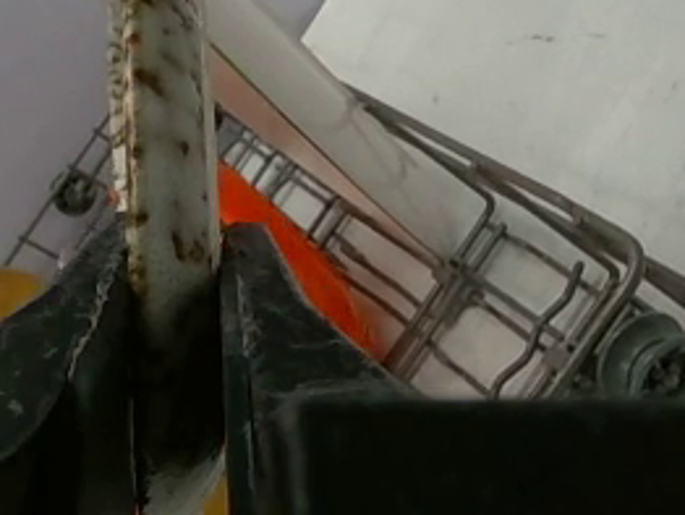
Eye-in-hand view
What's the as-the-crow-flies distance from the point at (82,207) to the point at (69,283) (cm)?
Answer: Approx. 59.3 centimetres.
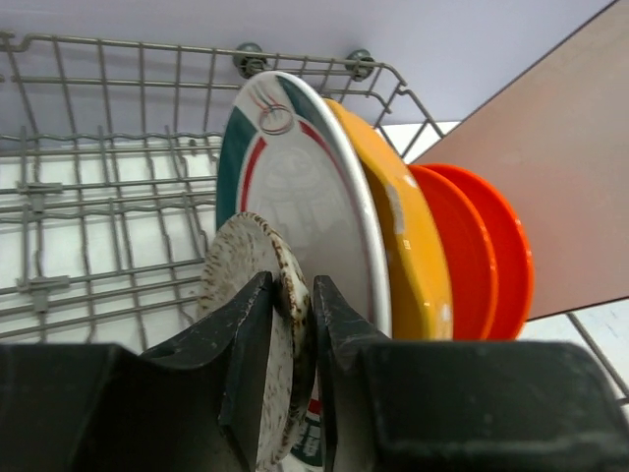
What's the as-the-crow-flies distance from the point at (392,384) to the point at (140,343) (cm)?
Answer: Approx. 26.8 centimetres.
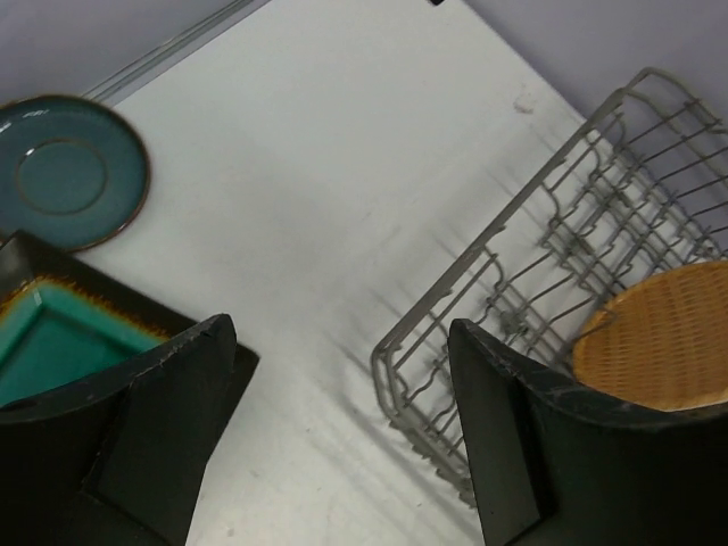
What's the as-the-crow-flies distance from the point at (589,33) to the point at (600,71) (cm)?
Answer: Approx. 4.2 centimetres.
